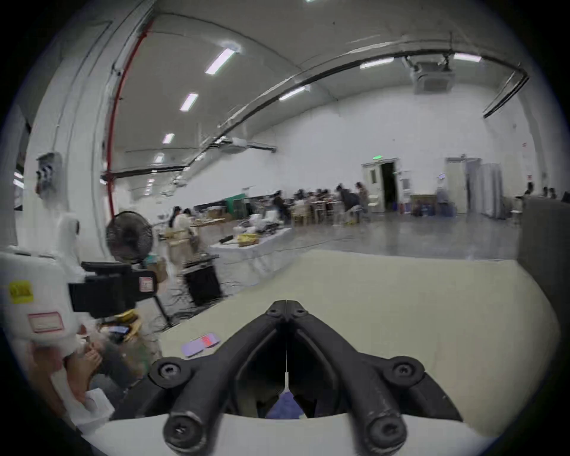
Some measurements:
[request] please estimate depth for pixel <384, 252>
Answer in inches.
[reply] About 93.7 in from the camera.
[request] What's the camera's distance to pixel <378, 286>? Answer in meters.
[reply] Depth: 0.815 m.
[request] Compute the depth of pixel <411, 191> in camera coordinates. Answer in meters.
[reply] Somewhere near 4.969 m.
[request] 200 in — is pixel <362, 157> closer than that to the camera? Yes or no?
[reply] no
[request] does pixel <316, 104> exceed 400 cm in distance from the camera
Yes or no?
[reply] yes
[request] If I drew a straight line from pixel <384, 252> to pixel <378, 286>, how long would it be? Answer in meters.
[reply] That's roughly 1.894 m.
